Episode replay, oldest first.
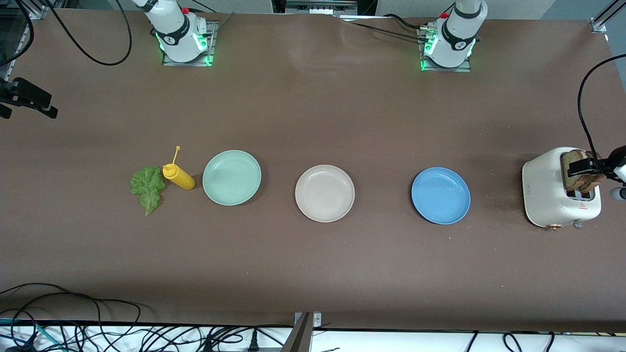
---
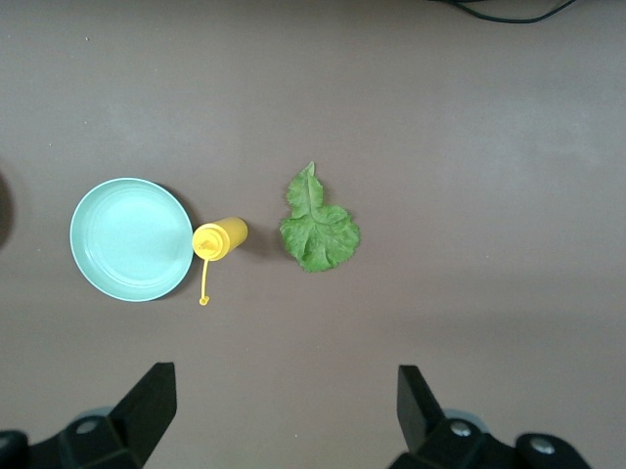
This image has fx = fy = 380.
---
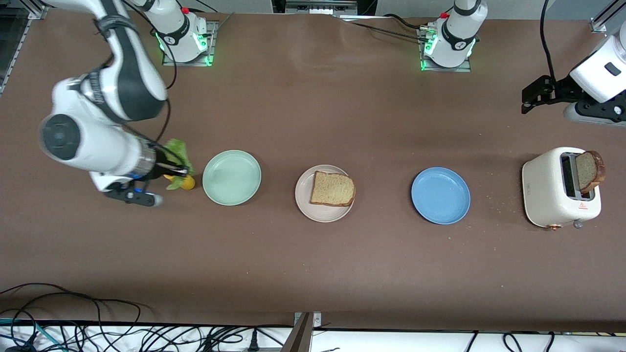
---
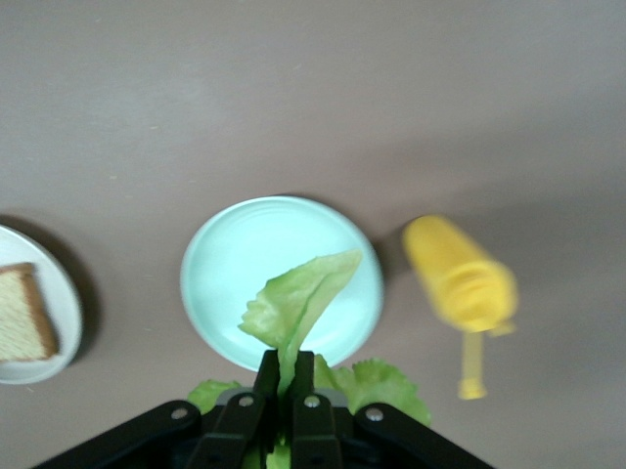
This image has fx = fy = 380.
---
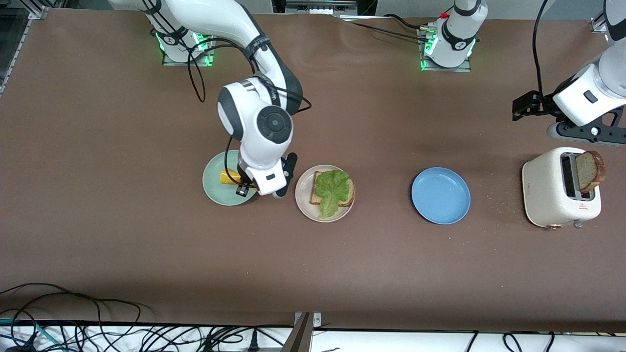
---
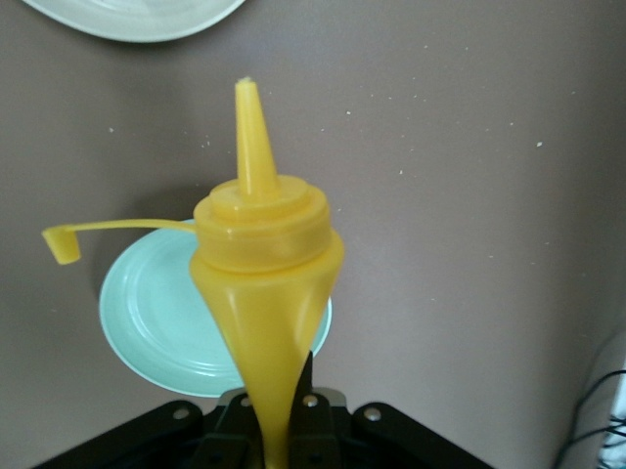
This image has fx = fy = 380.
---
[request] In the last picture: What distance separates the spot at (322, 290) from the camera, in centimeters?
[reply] 20.4
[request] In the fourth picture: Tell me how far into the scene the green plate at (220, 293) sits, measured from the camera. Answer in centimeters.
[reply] 40.4
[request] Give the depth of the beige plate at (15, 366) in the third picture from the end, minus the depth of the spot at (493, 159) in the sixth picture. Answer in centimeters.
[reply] 10.7
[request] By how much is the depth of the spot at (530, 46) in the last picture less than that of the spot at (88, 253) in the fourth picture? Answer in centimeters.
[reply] 11.8
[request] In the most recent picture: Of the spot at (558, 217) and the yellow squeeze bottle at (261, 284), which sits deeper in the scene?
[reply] spot at (558, 217)
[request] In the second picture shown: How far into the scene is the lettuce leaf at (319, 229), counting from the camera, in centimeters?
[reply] 59.9
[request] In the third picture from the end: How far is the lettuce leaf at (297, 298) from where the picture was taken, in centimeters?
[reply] 14.9
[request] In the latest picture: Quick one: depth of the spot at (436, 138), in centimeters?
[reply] 31.7
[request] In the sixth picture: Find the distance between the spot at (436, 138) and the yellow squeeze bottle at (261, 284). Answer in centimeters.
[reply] 26.3
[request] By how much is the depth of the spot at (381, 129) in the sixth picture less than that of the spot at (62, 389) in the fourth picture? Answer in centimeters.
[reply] 16.6
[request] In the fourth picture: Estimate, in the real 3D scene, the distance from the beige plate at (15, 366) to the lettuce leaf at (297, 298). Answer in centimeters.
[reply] 47.0
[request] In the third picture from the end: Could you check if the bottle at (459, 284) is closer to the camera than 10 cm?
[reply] No
